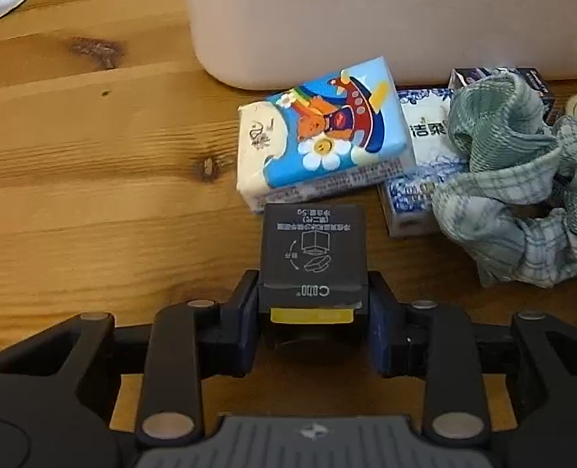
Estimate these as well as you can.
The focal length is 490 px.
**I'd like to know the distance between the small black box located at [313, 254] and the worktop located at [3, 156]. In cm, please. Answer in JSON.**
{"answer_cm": 16.5}

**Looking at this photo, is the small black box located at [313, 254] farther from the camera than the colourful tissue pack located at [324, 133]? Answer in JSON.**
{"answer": false}

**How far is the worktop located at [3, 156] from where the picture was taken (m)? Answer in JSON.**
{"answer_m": 0.208}

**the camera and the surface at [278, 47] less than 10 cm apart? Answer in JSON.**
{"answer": false}

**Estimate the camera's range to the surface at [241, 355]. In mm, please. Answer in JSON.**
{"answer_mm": 110}

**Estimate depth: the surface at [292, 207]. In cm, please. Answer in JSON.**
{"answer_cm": 15.0}

